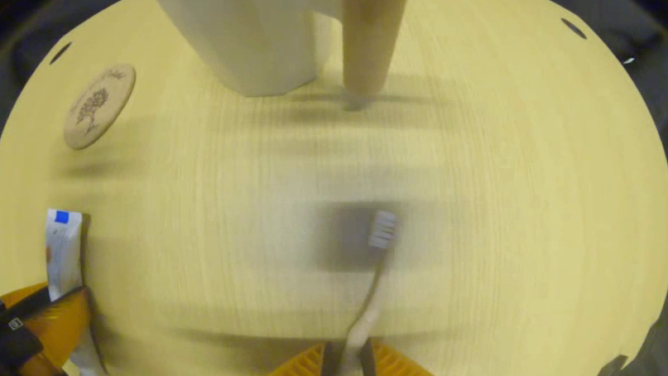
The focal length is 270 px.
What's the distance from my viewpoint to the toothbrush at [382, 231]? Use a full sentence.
Seen from the camera, the toothbrush at [382, 231] lies at a depth of 14.8 cm.
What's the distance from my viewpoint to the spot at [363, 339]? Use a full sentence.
Seen from the camera, the spot at [363, 339] lies at a depth of 12.3 cm.
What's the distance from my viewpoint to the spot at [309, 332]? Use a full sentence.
Seen from the camera, the spot at [309, 332] lies at a depth of 13.4 cm.
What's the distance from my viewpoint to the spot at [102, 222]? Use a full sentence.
Seen from the camera, the spot at [102, 222] lies at a depth of 15.1 cm.
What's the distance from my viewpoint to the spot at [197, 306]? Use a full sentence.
Seen from the camera, the spot at [197, 306] lies at a depth of 13.8 cm.
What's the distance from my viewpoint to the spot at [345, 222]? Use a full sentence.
Seen from the camera, the spot at [345, 222] lies at a depth of 15.0 cm.
